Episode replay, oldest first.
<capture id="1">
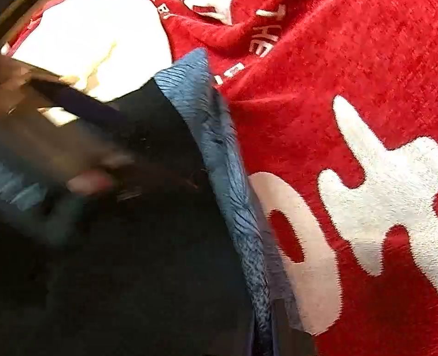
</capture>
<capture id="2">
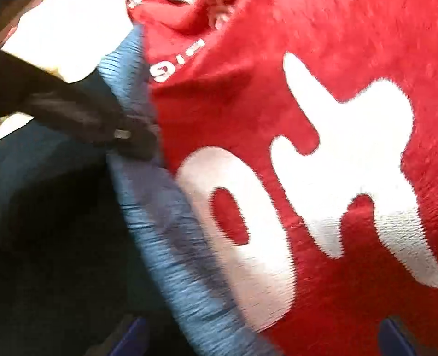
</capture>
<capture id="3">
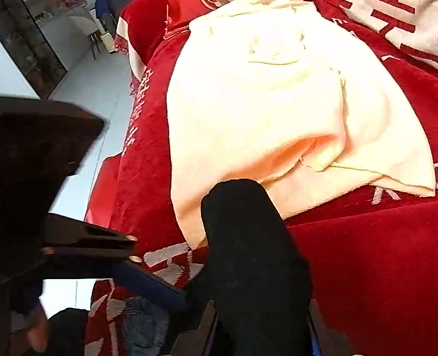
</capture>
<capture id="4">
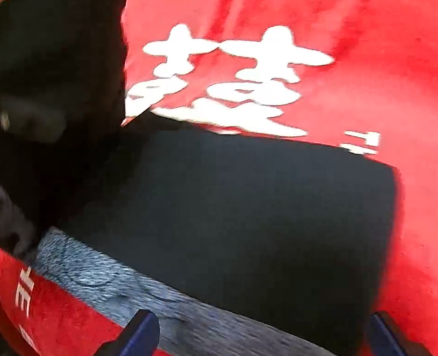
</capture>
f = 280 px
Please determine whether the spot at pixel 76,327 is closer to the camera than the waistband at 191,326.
no
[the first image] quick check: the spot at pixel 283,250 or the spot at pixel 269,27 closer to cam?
spot at pixel 283,250
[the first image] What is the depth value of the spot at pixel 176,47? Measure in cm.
41.1
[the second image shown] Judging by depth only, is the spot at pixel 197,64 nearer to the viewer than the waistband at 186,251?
no
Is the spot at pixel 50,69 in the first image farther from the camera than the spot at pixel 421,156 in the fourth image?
yes
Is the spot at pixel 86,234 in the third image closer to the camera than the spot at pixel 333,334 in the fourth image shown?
no
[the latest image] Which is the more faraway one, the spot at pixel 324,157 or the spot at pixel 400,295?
spot at pixel 324,157
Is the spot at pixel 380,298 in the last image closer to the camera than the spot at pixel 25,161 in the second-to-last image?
no
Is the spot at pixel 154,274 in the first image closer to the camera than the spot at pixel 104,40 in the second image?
yes
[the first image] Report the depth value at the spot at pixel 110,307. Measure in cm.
11.7
